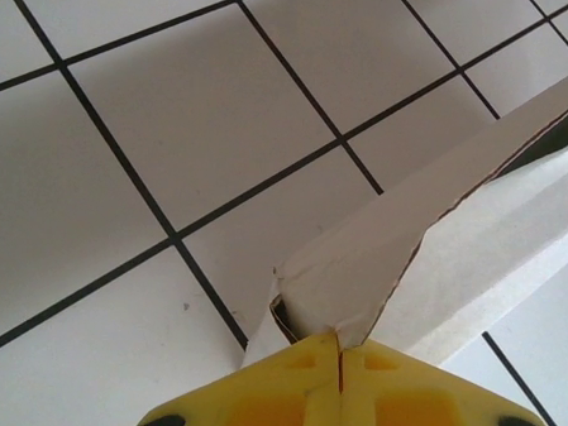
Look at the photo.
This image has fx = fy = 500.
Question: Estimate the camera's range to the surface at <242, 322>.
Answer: 22cm

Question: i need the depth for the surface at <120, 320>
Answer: 21cm

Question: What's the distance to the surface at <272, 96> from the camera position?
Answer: 26cm

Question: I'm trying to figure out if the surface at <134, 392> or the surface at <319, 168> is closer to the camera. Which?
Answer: The surface at <134, 392>

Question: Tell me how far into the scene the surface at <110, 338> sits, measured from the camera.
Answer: 21cm

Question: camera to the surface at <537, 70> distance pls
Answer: 32cm

